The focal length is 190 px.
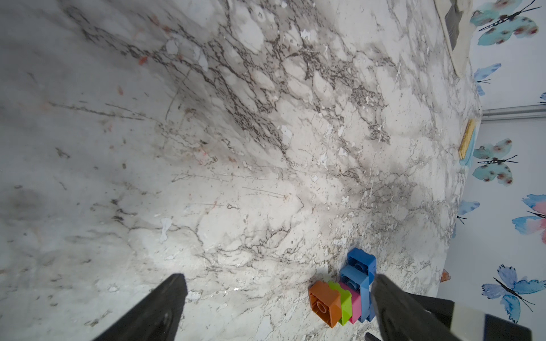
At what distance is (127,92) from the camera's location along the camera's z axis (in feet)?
0.37

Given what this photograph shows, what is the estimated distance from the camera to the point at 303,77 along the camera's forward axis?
0.18m

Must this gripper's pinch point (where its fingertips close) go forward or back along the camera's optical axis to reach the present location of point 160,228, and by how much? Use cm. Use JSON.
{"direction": "forward", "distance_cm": 3.6}

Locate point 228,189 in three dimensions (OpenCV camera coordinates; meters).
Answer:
(-0.038, 0.012, 0.156)

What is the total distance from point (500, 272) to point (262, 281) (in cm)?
80.7

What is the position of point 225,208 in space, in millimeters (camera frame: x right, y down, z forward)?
(-41, 26, 156)

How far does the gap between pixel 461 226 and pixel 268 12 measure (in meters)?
0.86

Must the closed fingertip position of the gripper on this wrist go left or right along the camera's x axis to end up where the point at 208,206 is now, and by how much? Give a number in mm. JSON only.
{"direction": "left", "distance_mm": 52}

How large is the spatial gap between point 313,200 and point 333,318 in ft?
0.41

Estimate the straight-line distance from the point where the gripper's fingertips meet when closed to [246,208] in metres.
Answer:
0.08

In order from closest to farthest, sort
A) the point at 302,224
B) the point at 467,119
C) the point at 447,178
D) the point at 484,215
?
the point at 302,224 < the point at 447,178 < the point at 467,119 < the point at 484,215

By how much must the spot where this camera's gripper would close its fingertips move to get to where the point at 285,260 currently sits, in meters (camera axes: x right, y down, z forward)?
(0.011, 0.035, 0.107)

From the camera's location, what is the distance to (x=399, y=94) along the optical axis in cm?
29.3

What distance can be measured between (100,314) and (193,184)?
91mm

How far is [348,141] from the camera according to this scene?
0.24 meters

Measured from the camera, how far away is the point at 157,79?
0.390 feet

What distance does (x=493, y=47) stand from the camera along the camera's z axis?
18.28 inches

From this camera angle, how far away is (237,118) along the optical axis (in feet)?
0.50

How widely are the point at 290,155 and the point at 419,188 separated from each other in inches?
13.54

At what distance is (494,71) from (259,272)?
777 mm

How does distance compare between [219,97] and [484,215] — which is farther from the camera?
[484,215]

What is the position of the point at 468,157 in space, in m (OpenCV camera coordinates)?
(0.576, -0.046, 0.569)

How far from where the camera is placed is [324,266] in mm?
242

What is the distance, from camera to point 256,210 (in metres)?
0.17

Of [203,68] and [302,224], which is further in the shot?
[302,224]

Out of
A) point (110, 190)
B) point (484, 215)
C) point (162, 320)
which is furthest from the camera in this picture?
point (484, 215)
